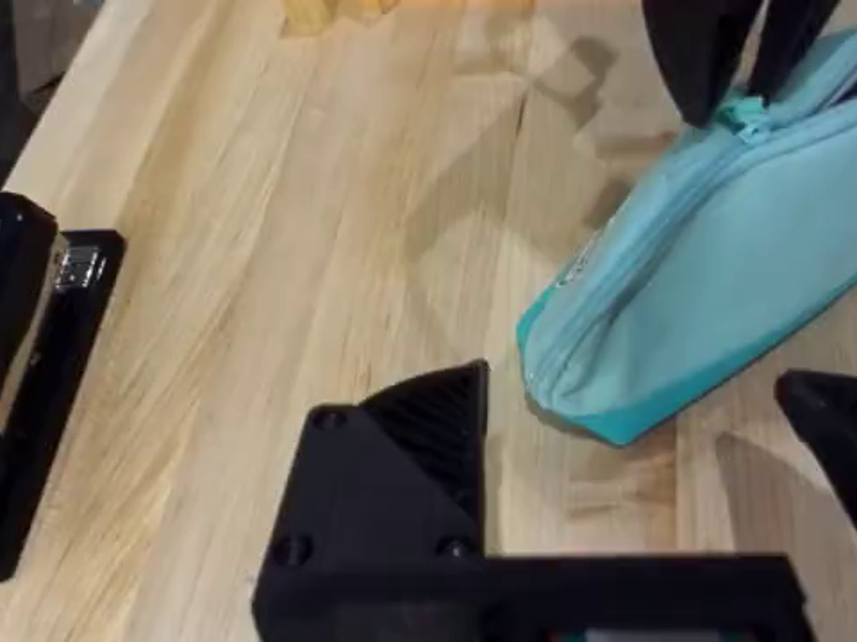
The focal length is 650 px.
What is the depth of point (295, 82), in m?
0.410
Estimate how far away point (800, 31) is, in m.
0.213
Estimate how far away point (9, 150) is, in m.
1.591
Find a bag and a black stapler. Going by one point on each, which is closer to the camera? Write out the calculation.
Bag: at (777, 202), depth ≈ 22.7 cm
Black stapler: at (24, 277), depth ≈ 31.3 cm
Comparison: 22.7 < 31.3
Closer: bag
